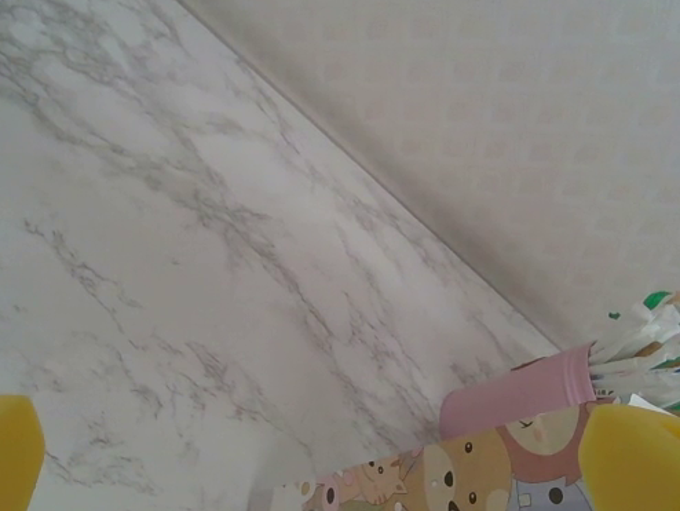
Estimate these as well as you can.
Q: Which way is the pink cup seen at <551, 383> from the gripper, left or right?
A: Right
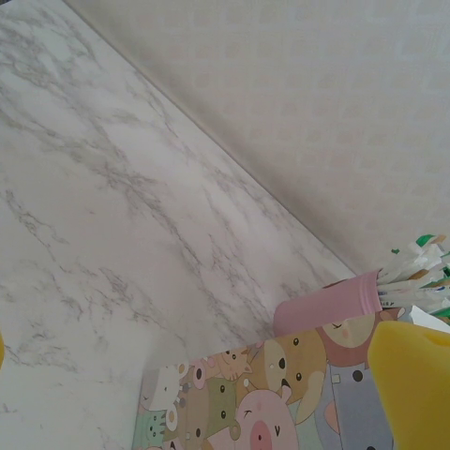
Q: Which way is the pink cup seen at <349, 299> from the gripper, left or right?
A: Right
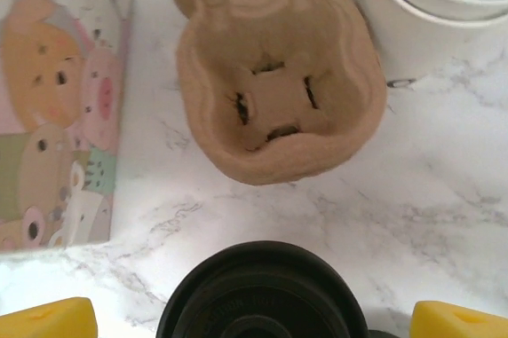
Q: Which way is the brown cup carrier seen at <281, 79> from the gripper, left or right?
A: Right
